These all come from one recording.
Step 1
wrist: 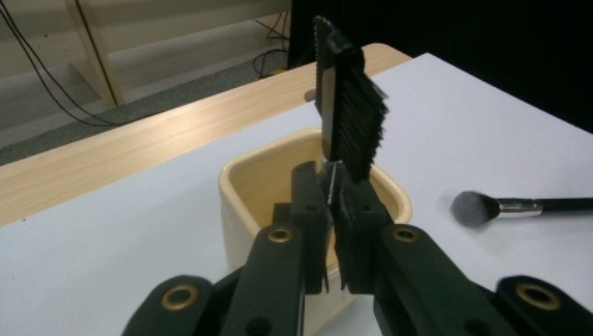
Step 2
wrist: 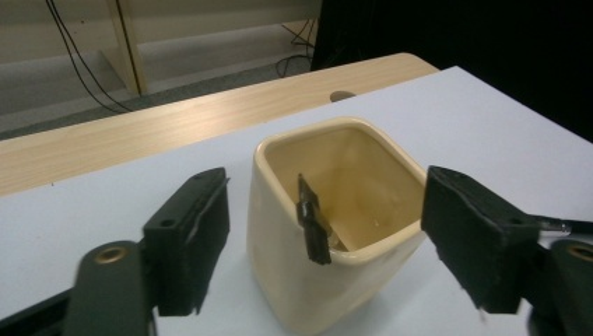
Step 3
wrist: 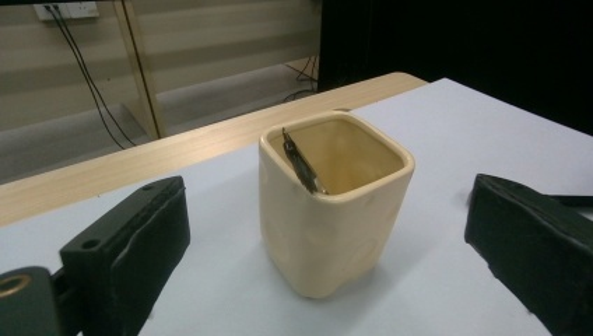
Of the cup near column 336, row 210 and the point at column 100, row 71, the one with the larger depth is the point at column 100, row 71.
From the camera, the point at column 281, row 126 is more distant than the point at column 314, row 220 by 41 mm.
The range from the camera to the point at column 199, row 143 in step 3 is 406 mm.
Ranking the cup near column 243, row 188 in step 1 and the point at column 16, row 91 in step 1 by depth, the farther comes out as the point at column 16, row 91 in step 1.
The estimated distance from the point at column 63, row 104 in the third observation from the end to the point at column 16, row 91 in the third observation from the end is 158 mm.
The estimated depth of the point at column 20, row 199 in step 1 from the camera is 273 mm.
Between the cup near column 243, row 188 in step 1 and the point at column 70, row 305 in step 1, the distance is 146 mm.
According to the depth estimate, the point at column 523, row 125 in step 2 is 429 mm from the camera.
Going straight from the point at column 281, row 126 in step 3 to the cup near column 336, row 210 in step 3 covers 77 mm.
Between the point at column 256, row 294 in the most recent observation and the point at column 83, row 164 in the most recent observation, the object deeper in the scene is the point at column 83, row 164 in the most recent observation.
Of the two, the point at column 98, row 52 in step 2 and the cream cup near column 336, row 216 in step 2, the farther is the point at column 98, row 52 in step 2.
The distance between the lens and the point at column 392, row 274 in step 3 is 247 mm.
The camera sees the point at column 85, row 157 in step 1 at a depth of 314 mm.
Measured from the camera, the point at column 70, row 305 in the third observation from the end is 200 mm away.
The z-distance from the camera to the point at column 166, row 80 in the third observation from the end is 1504 mm.
